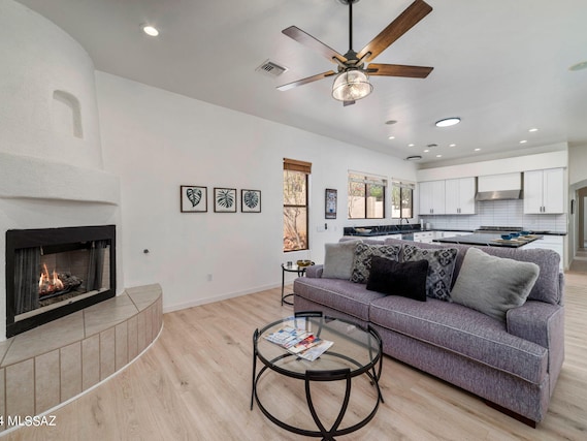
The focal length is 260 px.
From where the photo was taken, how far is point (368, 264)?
2846mm

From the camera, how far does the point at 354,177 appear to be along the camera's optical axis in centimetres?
596

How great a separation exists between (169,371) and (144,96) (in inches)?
120

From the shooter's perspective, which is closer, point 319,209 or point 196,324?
point 196,324

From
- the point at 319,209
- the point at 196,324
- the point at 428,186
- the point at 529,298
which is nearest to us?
the point at 529,298

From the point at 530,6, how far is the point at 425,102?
1.66 m

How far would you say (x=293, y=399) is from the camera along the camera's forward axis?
1.76 metres

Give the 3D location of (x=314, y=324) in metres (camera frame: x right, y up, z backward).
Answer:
(0.17, -0.83, -2.05)

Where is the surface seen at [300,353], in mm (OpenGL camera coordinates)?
(48, -843, -1634)

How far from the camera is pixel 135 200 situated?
312cm

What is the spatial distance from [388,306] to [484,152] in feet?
21.0

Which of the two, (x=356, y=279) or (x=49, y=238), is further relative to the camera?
(x=356, y=279)

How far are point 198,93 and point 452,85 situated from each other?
315 cm

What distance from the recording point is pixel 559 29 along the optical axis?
2135 mm

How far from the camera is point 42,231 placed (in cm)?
209

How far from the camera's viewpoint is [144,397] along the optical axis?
5.93 ft

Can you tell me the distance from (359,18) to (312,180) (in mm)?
3074

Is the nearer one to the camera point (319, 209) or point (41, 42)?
point (41, 42)

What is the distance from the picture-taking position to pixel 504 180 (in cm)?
617

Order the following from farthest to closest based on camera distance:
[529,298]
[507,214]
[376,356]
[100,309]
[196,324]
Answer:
[507,214], [196,324], [100,309], [529,298], [376,356]

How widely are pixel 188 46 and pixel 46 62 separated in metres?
1.12

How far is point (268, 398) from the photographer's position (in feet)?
5.81

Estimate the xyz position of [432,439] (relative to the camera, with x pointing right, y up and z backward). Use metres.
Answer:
(0.78, -1.23, -1.44)
